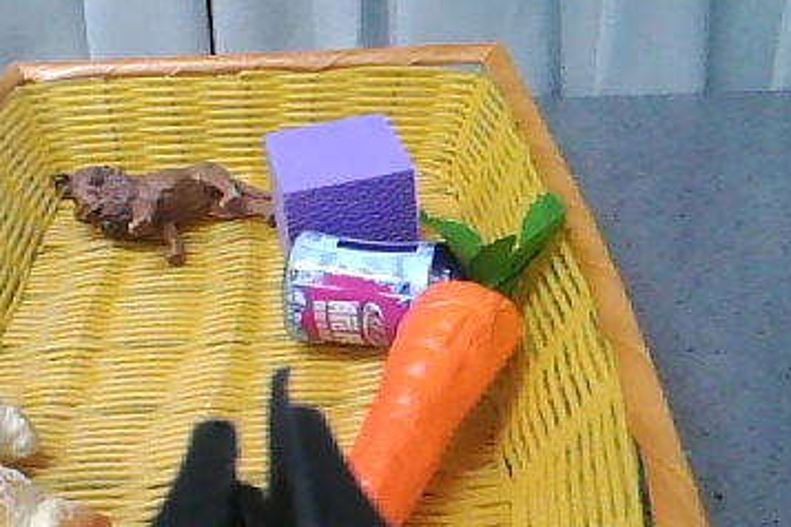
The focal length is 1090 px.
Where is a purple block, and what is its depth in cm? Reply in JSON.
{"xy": [344, 176], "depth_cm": 47.9}
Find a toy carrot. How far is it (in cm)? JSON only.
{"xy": [461, 331], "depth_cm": 38.2}
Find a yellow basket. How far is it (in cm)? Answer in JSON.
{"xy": [561, 497], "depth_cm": 33.6}
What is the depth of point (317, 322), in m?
0.454
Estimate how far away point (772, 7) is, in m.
0.718
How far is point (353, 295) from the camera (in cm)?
44.1
